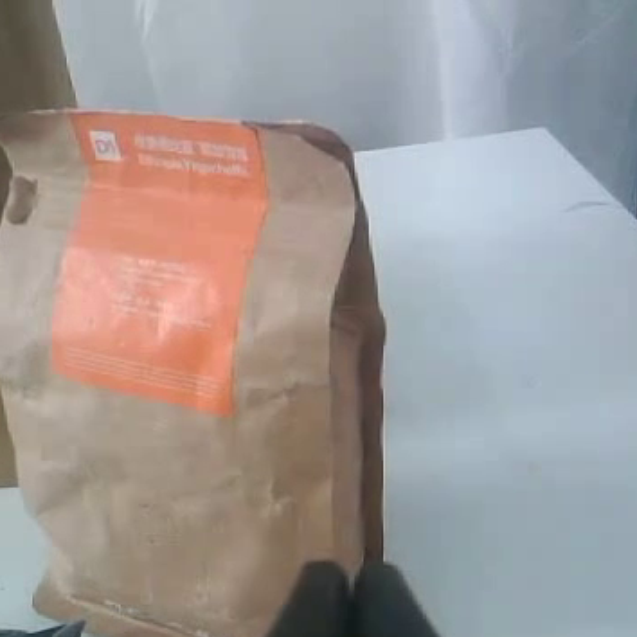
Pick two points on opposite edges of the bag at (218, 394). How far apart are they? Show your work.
Physical size ~ 13.4 cm
Edge pixels: (1, 393), (379, 396)
Apparent size = sqrt((379 - 1)**2 + (396 - 393)**2) = 378 px
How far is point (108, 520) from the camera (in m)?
0.318
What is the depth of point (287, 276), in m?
0.248
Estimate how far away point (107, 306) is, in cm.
28.0
